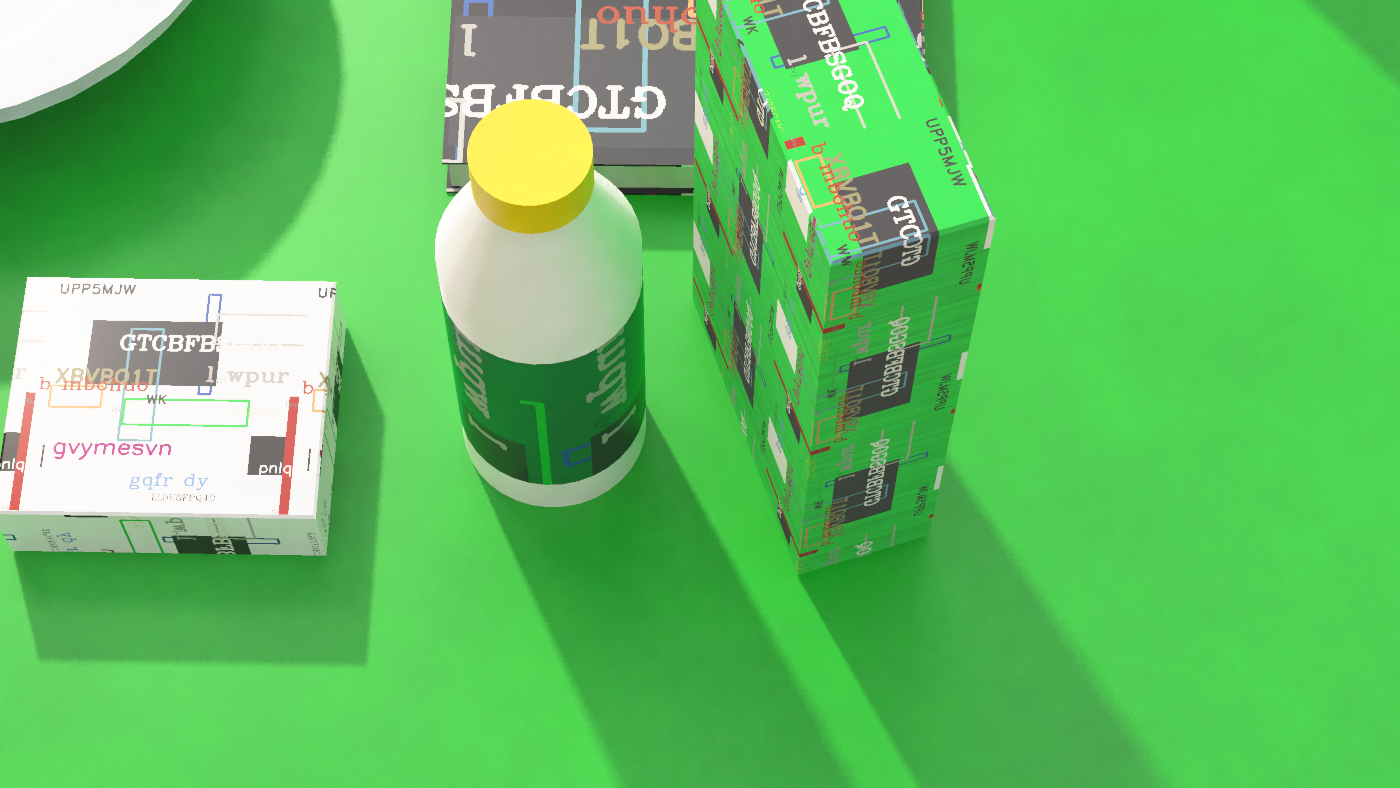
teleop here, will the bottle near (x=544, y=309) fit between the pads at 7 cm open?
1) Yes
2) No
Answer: 1)
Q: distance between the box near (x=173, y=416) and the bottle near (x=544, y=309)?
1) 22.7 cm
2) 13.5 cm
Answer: 2)
